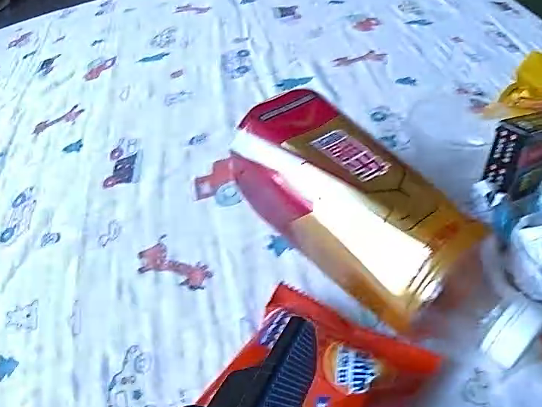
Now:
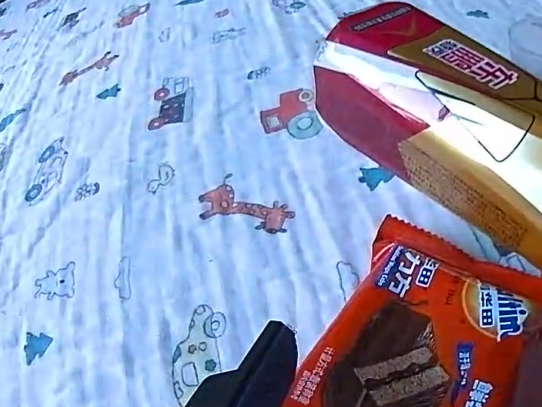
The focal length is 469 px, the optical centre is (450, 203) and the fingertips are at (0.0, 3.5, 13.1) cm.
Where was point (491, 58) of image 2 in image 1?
[371, 149]
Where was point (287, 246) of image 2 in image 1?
[204, 302]
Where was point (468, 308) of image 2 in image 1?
[328, 367]
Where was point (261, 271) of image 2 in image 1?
[181, 321]
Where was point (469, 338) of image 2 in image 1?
[326, 392]
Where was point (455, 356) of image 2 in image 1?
[314, 405]
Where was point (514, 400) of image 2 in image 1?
out of view
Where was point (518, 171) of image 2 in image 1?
[373, 255]
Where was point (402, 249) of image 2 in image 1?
[285, 313]
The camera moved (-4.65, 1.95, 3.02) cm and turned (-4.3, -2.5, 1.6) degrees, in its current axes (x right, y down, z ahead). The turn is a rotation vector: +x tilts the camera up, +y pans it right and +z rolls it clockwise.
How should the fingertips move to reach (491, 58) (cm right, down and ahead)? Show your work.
Same point in image 1: (371, 149)
Lens distortion: small
Without the rotation = (371, 149) rotated by (4.3, 2.5, -1.6) degrees = (389, 115)
Shift in x = 389 - 491 = -102 px
Pixels from centre = 389 - 450 = -61 px
Depth = (focal length · move right - pixels from centre · move ahead) / shift = (469 · (-4.65) - (-61) · 3.02) / (-102) = (-2180.85 - (-184.22)) / (-102) = -1996.63 / (-102) = 19.6 cm
Right of the camera ≈ 1.8 cm
Down from the camera ≈ -6.3 cm
Offset = (right, down, depth) - fingertips = (1.8, -6.3, 19.6) - (0.0, 3.5, 13.1) = (1.8, -9.8, 6.5) cm
If I closed now, would that point be between the fingertips? no
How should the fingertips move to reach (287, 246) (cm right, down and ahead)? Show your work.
Same point in image 1: (204, 302)
Lens distortion: too large to triangulate
Depth by eye ≈ 19.3 cm
Right of the camera ≈ -7.0 cm
Down from the camera ≈ 1.8 cm
Offset = (right, down, depth) - fingertips = (-7.0, 1.8, 19.3) - (0.0, 3.5, 13.1) = (-7.0, -1.7, 6.2) cm
If I closed now, would that point be between the fingertips? no
